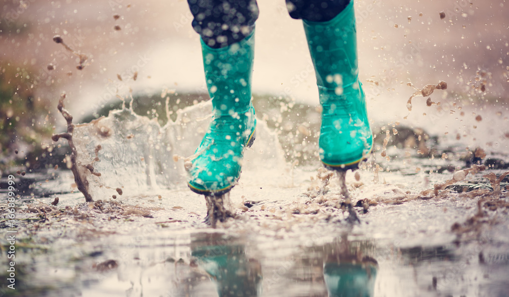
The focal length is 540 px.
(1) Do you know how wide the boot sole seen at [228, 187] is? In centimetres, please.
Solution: 7 centimeters
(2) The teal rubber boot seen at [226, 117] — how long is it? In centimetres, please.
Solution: 26 centimeters
